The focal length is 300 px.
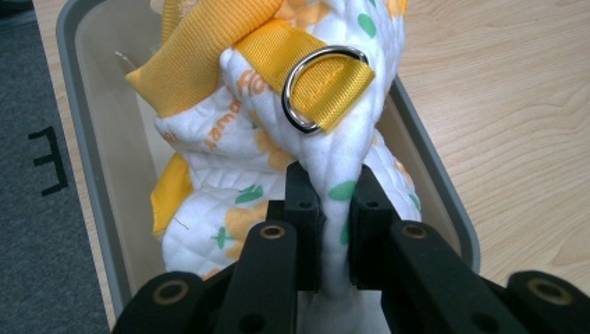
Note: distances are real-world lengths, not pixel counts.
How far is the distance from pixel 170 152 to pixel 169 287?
0.218 metres

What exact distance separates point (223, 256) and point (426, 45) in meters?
0.305

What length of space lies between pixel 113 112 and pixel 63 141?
0.857 metres

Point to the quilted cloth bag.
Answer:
(278, 139)

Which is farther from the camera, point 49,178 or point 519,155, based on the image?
point 49,178

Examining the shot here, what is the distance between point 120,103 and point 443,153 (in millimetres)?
277

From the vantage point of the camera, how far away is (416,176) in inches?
7.81

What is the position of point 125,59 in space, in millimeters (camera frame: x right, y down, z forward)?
(-136, -87, 242)

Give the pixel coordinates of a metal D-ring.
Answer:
[320, 86]

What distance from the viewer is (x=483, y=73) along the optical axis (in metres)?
0.303

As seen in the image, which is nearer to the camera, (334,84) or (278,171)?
(334,84)

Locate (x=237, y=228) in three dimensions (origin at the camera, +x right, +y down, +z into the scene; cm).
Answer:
(-1.8, 2.1, 9.9)

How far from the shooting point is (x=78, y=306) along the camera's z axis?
30.33 inches

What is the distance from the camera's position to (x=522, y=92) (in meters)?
0.300

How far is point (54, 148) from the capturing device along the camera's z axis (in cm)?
87.0

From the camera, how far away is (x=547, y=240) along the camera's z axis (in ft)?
0.854

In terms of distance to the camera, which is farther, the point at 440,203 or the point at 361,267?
the point at 440,203

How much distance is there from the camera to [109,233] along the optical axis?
0.163 metres

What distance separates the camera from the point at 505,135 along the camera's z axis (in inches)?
11.23
